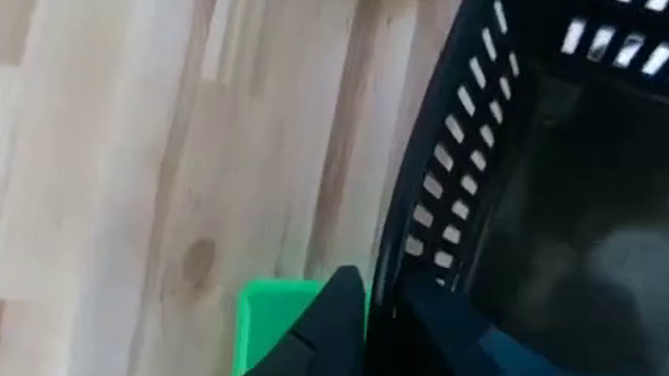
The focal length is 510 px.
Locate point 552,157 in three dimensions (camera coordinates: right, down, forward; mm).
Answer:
(72, -10, 171)

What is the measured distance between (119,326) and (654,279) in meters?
0.265

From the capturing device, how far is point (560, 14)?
0.506 ft

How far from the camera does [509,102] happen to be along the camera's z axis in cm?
16.6

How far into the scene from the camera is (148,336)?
296mm

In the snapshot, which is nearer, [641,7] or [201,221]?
[641,7]

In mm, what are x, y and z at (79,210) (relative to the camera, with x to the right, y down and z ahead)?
(-145, 13, 284)

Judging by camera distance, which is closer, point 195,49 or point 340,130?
point 195,49

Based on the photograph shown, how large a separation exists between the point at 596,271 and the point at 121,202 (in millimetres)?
244

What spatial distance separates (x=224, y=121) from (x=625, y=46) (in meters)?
0.219

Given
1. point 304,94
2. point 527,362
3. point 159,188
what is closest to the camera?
point 527,362

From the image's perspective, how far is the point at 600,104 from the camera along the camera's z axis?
0.172 meters

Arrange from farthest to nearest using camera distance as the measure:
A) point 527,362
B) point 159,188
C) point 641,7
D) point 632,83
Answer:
point 159,188
point 632,83
point 641,7
point 527,362

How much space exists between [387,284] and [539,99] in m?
0.109

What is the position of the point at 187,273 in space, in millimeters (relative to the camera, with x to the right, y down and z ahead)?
(-89, 52, 304)

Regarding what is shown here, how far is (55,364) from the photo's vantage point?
279 mm

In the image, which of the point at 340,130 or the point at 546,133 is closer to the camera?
the point at 546,133

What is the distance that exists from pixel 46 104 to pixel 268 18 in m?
0.140

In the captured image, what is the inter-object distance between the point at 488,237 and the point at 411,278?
79 mm

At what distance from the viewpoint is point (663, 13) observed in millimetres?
149

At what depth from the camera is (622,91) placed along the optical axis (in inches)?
6.77

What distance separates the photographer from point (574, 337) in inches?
6.31

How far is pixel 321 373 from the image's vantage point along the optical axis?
0.202 ft
